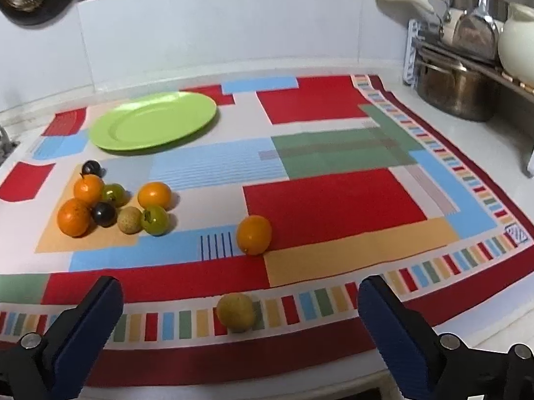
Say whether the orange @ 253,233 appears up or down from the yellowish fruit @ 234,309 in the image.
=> up
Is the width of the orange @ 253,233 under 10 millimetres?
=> no
